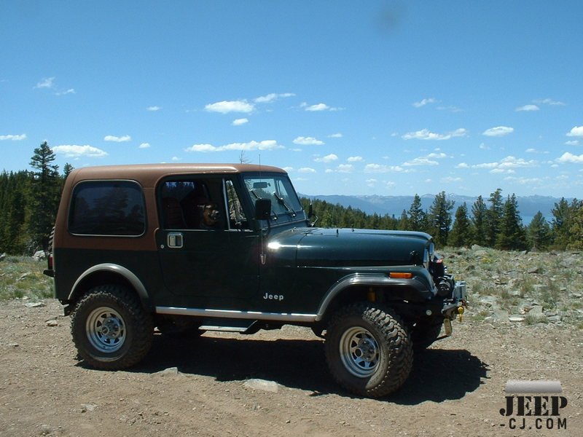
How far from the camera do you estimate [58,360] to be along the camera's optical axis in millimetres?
6883

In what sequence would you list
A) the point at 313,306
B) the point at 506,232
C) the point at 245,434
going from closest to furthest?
1. the point at 245,434
2. the point at 313,306
3. the point at 506,232

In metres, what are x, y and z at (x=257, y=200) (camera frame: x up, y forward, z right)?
(0.19, 5.75, -0.35)

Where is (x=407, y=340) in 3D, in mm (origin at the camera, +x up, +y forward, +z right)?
(-1187, 5359, 1130)

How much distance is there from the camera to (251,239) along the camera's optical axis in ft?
19.2

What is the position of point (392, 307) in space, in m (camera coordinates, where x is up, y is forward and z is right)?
(-0.91, 5.61, 1.03)

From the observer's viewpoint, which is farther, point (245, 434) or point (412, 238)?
point (412, 238)

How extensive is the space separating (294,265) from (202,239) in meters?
1.09

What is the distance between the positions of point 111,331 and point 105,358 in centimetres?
32

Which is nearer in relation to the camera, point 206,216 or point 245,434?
point 245,434

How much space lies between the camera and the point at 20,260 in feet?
78.2

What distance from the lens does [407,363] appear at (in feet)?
17.4

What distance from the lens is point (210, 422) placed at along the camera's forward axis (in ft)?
16.0

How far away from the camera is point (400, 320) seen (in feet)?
17.8

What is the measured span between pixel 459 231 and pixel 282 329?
73.1 meters

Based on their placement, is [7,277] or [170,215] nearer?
[170,215]

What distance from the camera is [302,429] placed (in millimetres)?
4723

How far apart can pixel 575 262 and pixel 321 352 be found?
31.2 ft

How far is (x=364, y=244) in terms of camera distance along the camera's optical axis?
18.4ft

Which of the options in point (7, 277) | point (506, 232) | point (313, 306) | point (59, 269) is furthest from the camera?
point (506, 232)

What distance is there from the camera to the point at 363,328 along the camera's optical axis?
5.45 meters

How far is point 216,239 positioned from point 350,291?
1534 millimetres

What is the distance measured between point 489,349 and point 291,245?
124 inches
